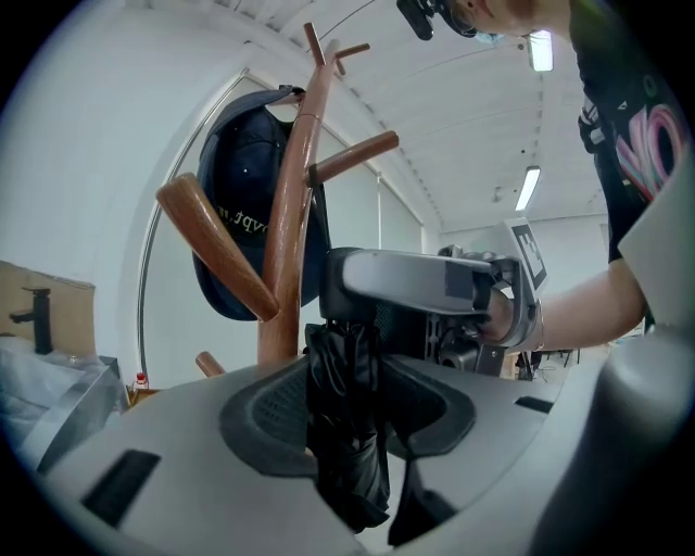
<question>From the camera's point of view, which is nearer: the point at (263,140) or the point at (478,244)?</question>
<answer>the point at (263,140)</answer>
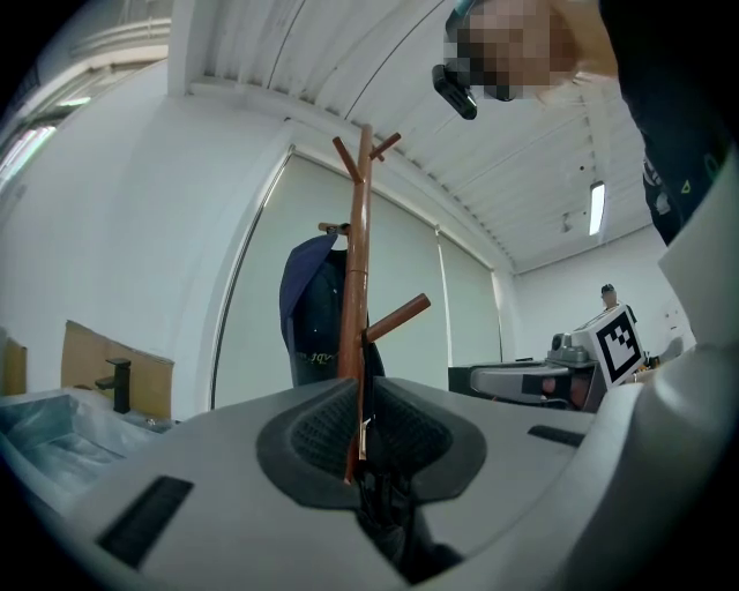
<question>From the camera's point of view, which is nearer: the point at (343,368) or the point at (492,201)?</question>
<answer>the point at (343,368)</answer>
